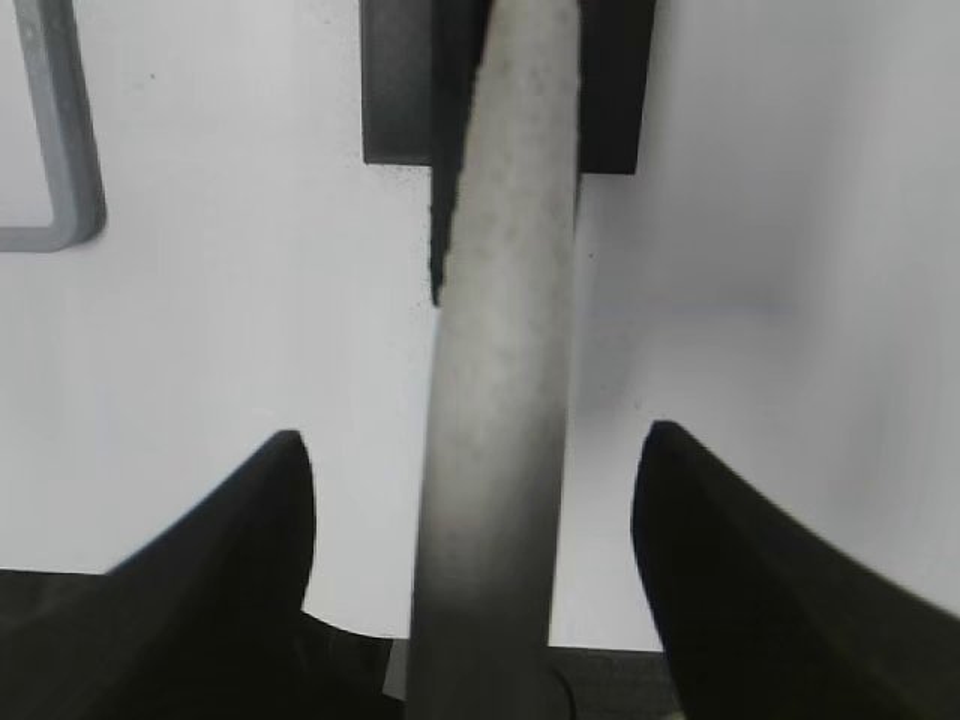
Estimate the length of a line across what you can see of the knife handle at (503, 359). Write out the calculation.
Real size ~ 1.6 cm
Opposite edges: (434, 358), (569, 361)
Apparent size = sqrt((569 - 434)**2 + (361 - 358)**2) = 135 px
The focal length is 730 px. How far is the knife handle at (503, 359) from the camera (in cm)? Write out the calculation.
Distance = focal length * real size / apparent size = 730 * 1.6 / 135 = 8.7 cm
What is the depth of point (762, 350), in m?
0.238
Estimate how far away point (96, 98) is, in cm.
20.9
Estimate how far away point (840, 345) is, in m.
0.236
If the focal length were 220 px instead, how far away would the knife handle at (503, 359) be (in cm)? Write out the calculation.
Distance = focal length * real size / apparent size = 220 * 1.6 / 135 = 2.6 cm
